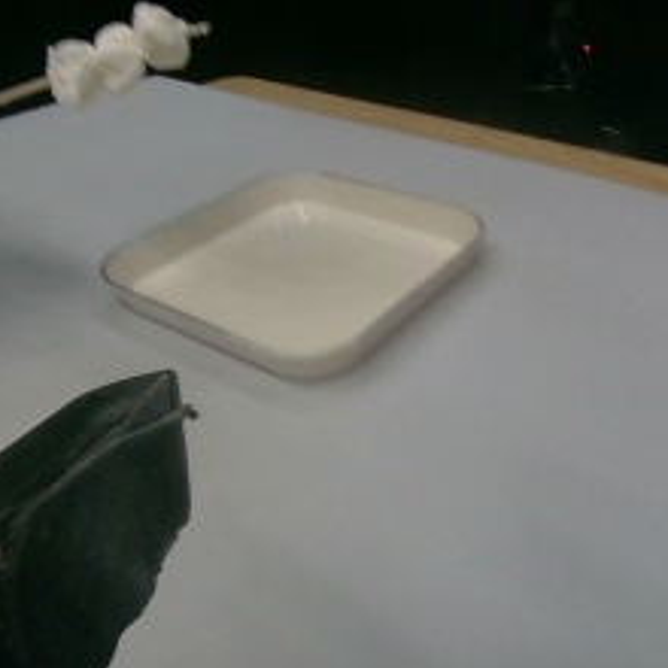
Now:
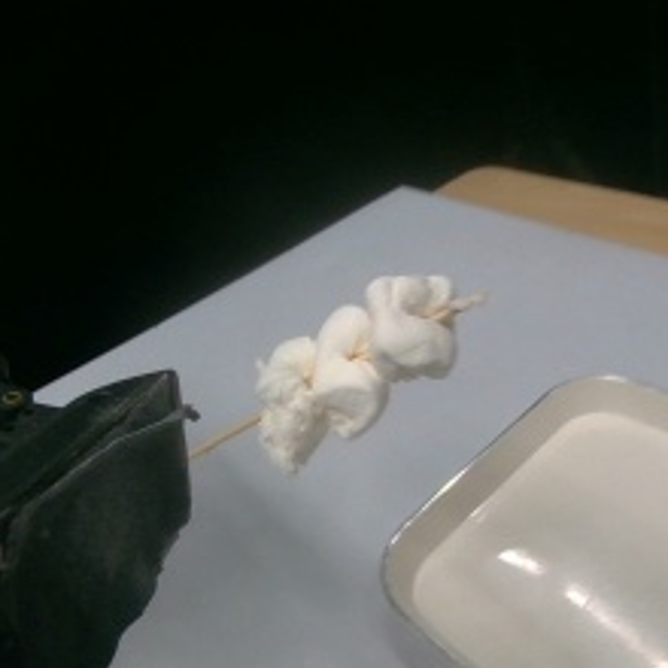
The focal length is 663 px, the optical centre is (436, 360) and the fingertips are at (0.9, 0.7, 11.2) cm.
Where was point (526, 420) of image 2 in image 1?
[237, 196]
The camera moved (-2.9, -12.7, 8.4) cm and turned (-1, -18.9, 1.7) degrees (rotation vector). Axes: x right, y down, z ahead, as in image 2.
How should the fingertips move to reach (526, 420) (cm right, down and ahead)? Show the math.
Match in image 1: (237, 196)
Lens distortion: small
Without the rotation = (237, 196) rotated by (1, 18.9, -1.7) degrees = (456, 193)
Shift in y = 193 - 420 = -227 px
Pixels from centre = 193 - 360 = -167 px
Depth = (focal length * move down - pixels from centre * move ahead) / shift = (663 * (-12.7) - (-167) * 8.4) / (-227) = (-8420.1 - (-1402.8)) / (-227) = -7017.3 / (-227) = 30.9 cm
Right of the camera = (x - centre x) * depth / focal length = (526 - 436) * 30.9 / 663 = 4.2 cm
Down from the camera = (y - centre y) * depth / focal length = (420 - 360) * 30.9 / 663 = 2.8 cm
From the fingertips = (right, down, depth) - fingertips = (4.2, 2.8, 30.9) - (0.9, 0.7, 11.2) = (3.3, 2.1, 19.7) cm
Between the fingers? no
